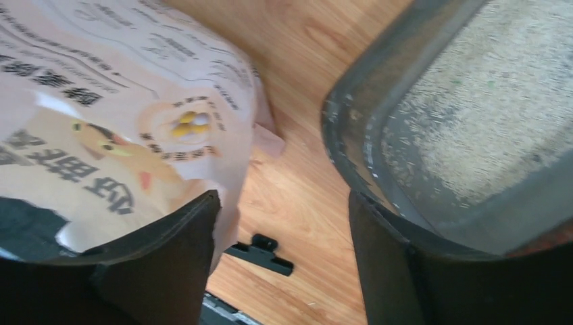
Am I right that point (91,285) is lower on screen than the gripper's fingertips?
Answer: Yes.
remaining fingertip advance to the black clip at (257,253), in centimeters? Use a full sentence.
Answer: Ignoring sideways offset, the black clip at (257,253) is ahead of the fingertips along the tool axis by 6.7 cm.
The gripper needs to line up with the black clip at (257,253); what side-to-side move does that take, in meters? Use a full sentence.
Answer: The off-center distance of the black clip at (257,253) from the gripper centerline is 0.028 m left.
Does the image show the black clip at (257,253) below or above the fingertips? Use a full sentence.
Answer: The black clip at (257,253) appears below the fingertips in the image.
